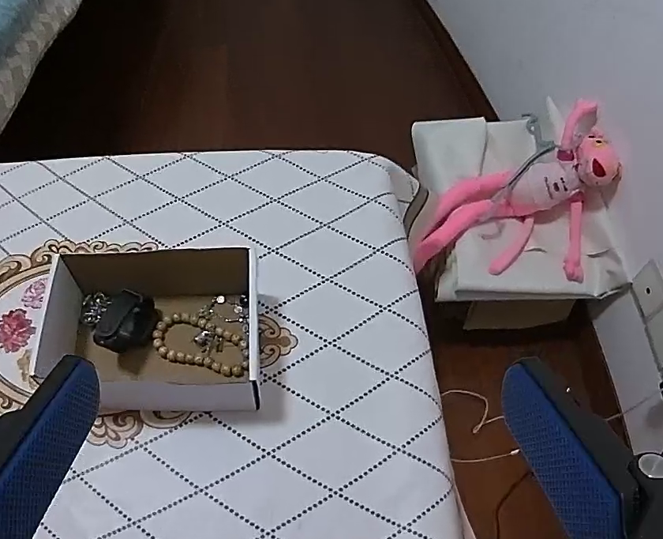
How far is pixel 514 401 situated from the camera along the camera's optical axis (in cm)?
10.5

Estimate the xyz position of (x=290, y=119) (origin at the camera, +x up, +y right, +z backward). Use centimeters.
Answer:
(39.7, -10.6, -125.0)

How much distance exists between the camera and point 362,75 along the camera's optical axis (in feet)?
4.57

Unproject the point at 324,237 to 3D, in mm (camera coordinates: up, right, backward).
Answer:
(32, -8, -491)

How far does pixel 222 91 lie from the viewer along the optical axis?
1297mm

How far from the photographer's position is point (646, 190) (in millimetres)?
674

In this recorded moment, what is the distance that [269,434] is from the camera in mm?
376

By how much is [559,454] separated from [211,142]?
47.36 inches

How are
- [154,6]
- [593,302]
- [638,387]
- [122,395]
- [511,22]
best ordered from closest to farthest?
1. [122,395]
2. [638,387]
3. [593,302]
4. [511,22]
5. [154,6]

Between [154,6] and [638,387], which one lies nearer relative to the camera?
[638,387]

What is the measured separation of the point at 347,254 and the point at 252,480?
0.23m

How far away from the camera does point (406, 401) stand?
1.309 feet

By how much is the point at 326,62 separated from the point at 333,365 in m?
1.24

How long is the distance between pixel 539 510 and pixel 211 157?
30.78 inches

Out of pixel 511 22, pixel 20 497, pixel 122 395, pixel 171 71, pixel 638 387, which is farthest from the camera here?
pixel 171 71

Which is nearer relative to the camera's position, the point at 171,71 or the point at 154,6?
the point at 171,71

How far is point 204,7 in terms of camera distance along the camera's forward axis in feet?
5.20

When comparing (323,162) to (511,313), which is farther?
(511,313)

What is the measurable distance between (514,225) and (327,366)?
1.900ft

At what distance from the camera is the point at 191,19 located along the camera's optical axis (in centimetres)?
153.2

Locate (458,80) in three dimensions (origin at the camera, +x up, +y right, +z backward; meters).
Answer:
(0.584, 0.406, -1.413)

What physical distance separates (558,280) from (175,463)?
0.67 meters

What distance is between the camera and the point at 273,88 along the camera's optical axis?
4.334 ft
